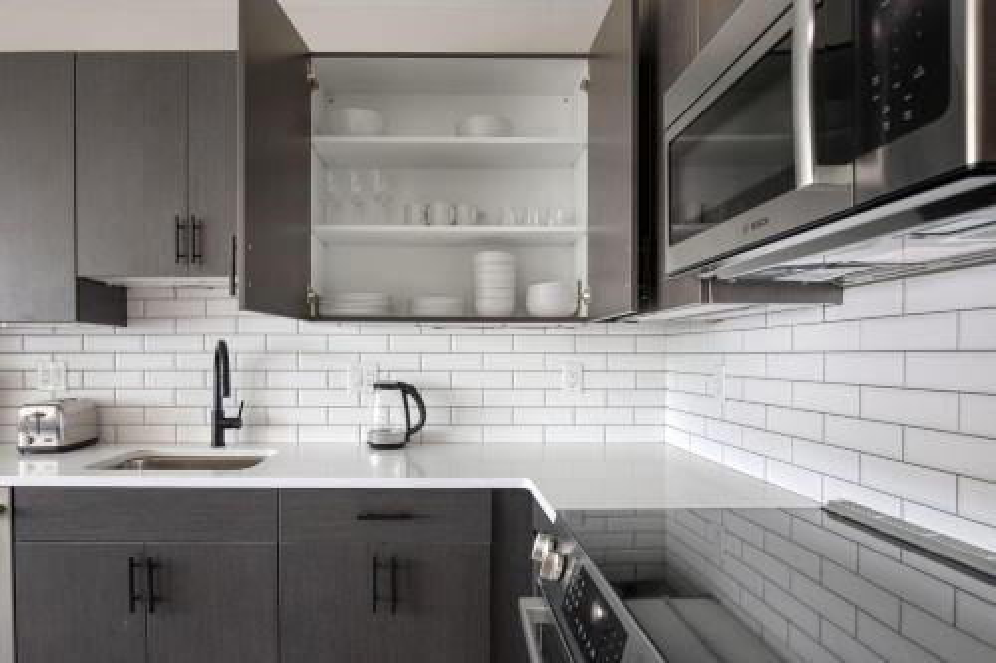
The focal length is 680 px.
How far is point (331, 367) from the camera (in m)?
2.630
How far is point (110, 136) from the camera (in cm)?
228.0
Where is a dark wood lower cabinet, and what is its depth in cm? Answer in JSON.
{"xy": [385, 602], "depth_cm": 203.8}
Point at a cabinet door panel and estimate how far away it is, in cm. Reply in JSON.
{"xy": [130, 162], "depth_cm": 228.1}
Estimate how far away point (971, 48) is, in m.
0.895
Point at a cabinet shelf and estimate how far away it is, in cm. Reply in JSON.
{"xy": [447, 152], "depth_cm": 241.2}
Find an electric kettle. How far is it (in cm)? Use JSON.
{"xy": [391, 415], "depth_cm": 262.4}
